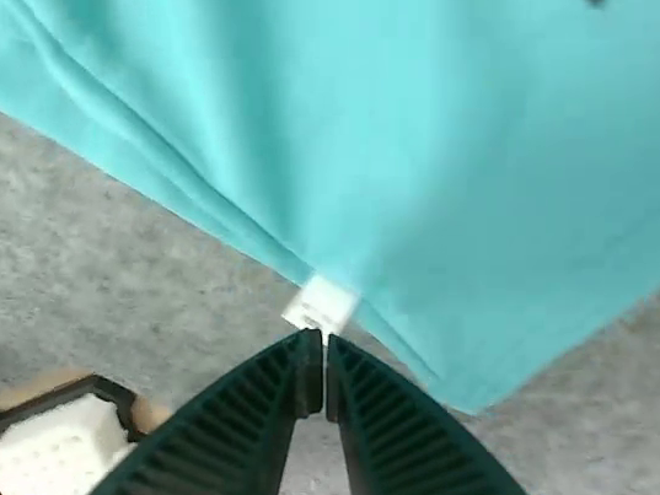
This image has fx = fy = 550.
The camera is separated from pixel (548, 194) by 13.8 centimetres.
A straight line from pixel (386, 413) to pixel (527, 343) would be 8.0 centimetres long.
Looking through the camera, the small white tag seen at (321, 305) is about 15.7 centimetres away.
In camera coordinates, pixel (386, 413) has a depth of 10.1 centimetres.
